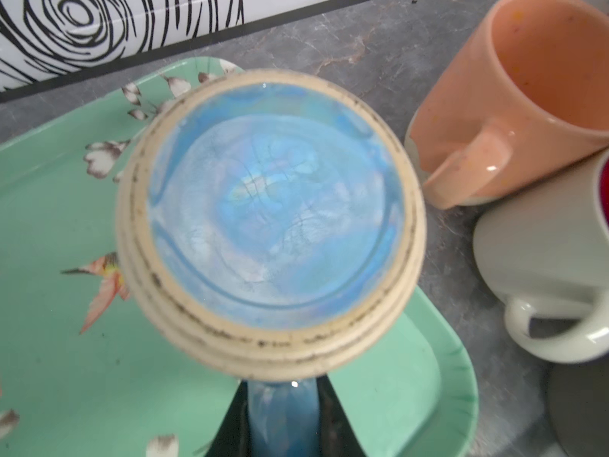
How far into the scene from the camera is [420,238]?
7.1cm

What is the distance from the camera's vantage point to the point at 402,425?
0.160 meters

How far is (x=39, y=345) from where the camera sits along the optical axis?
5.39 inches

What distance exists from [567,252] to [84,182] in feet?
0.968

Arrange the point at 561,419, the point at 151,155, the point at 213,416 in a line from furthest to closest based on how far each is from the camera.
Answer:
the point at 561,419, the point at 213,416, the point at 151,155

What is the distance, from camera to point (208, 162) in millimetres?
69

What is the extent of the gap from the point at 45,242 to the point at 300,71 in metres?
0.233

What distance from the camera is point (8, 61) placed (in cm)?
19.6

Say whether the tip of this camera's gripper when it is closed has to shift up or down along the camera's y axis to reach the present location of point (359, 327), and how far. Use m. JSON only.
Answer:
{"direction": "up", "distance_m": 0.031}

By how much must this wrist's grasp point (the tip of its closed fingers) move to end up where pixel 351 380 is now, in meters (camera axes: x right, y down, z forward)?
(0.037, 0.037, 0.069)

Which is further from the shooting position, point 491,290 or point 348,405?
point 491,290

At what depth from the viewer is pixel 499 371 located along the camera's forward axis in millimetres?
184

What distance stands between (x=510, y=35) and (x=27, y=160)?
1.053ft

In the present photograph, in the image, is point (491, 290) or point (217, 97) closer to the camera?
point (217, 97)

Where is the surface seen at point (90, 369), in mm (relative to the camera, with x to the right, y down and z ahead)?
(-125, 77, 138)

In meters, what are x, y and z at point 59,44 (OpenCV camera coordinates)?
(-0.211, -0.148, 0.206)

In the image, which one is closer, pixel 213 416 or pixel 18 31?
pixel 213 416

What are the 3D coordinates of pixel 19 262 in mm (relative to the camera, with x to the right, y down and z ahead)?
(-181, 20, 148)

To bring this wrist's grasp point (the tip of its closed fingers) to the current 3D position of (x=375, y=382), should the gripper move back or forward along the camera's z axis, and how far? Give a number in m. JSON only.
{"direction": "forward", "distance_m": 0.072}

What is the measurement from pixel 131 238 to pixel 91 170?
0.168 meters

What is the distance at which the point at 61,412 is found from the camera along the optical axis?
130 mm

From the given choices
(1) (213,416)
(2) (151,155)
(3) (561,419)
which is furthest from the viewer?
(3) (561,419)

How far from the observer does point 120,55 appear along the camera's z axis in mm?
235

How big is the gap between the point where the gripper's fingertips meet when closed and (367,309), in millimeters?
53

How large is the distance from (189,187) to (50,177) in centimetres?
18.1

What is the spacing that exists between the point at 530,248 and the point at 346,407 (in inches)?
5.51

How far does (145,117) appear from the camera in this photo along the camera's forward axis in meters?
0.192
